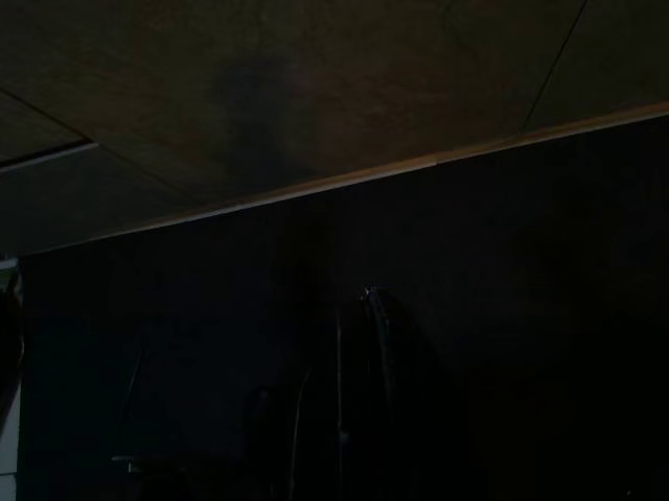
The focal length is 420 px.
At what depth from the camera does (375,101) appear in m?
0.487

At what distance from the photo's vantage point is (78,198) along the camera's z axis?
0.613m

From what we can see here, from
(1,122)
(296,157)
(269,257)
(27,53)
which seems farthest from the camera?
(269,257)

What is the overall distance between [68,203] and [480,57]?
1.939ft

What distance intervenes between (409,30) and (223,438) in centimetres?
63.9

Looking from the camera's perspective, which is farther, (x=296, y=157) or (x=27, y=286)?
(x=27, y=286)

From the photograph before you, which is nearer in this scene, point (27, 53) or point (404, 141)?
point (27, 53)

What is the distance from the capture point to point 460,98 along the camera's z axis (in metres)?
0.510

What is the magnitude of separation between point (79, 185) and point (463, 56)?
511 mm

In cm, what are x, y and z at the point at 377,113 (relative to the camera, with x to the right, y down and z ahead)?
(5.4, -15.9, 51.4)

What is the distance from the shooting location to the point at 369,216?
0.703m

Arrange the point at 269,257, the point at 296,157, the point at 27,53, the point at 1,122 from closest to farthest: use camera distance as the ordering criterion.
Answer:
the point at 27,53
the point at 1,122
the point at 296,157
the point at 269,257

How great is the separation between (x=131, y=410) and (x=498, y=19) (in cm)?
77.8

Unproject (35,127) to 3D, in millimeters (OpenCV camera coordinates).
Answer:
(-305, -118, 428)

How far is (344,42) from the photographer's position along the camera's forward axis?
0.382 metres

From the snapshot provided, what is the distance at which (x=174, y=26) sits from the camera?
331 millimetres

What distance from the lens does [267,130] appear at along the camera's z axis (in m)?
0.513

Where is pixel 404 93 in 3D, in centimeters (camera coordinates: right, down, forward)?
(8.0, -17.1, 47.9)

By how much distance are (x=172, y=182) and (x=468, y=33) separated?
1.423 feet

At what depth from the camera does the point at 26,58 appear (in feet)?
1.114

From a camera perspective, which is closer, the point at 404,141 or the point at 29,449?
the point at 404,141

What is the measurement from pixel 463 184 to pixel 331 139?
0.246 meters

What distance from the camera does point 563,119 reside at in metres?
0.615
